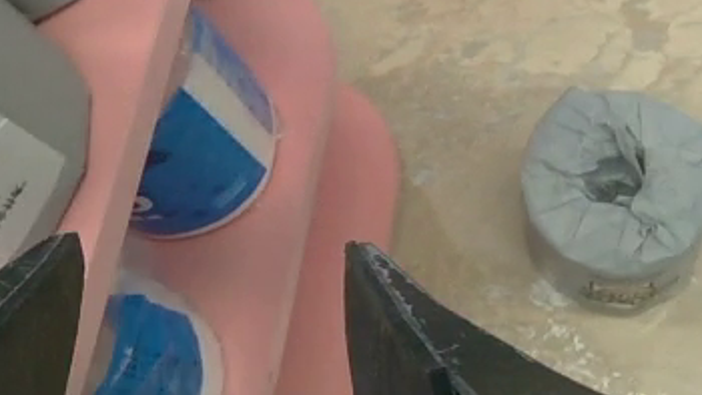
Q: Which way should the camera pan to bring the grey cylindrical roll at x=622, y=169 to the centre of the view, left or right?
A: right
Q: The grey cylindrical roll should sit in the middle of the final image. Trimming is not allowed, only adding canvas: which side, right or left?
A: right
